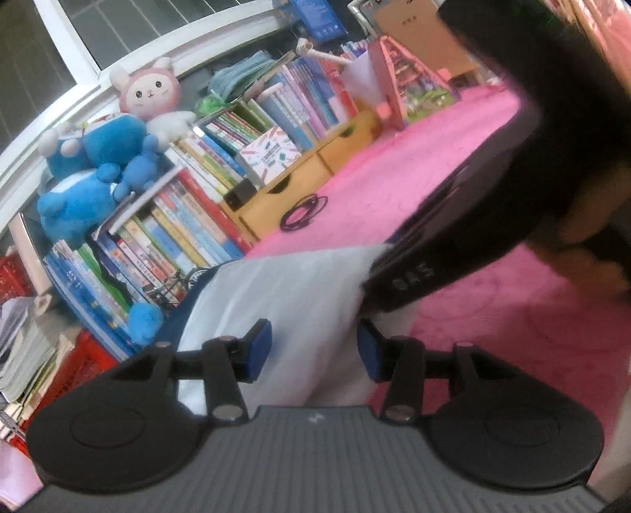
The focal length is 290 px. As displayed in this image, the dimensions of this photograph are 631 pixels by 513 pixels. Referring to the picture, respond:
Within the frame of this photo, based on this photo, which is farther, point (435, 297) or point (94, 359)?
point (94, 359)

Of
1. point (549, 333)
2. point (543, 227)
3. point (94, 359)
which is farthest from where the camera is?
point (94, 359)

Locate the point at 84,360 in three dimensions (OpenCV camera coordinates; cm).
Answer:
(-40.7, 18.3, 37.4)

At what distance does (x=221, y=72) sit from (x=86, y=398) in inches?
30.30

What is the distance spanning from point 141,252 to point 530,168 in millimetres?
582

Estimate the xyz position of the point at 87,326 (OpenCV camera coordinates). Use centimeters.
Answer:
(-40.3, 12.3, 39.2)

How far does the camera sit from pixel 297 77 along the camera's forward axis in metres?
0.65

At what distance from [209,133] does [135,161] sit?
7.10 inches

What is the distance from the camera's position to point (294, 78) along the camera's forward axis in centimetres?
64.8

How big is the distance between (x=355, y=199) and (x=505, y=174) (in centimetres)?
40.8

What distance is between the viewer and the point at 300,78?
660 mm

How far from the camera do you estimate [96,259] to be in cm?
42.6

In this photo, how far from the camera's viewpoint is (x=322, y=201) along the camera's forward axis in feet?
1.88

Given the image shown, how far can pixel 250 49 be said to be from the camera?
2.413 ft

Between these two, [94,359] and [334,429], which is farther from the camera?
[94,359]

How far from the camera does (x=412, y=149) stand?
1.647 feet

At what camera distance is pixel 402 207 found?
0.35 meters

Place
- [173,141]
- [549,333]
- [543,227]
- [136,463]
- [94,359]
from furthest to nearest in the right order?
[173,141] > [94,359] > [549,333] > [543,227] > [136,463]

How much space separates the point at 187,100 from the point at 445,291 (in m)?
0.74

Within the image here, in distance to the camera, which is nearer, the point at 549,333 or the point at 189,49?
the point at 549,333

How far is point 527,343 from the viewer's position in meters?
0.13

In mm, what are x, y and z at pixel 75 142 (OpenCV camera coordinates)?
(-444, -210, 377)

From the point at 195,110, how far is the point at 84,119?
0.998 feet
